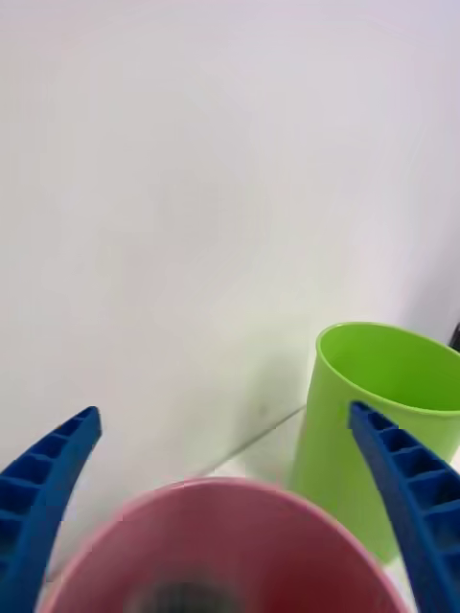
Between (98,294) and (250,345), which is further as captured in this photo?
(250,345)

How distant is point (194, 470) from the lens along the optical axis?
1.546 ft

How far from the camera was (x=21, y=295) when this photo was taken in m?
0.250

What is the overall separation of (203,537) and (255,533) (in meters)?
0.034

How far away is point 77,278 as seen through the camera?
273 millimetres

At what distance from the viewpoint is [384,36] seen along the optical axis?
41.9 centimetres

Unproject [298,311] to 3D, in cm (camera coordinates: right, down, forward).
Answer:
(9.3, 0.4, 50.2)

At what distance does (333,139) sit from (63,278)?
1.081 feet

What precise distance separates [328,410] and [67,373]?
0.792ft

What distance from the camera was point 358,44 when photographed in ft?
1.294

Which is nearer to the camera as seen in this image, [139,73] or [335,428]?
[139,73]

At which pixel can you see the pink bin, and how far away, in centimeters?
(287, 536), 23.1 centimeters

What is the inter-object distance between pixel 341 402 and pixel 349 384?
2.2 centimetres

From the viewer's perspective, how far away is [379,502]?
360 millimetres

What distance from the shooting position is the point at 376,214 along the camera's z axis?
55.7 centimetres

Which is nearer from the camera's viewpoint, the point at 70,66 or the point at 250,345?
the point at 70,66

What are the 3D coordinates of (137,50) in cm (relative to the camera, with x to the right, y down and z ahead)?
(-6.0, -17.0, 24.5)

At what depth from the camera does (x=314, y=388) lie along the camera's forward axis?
39.0 centimetres
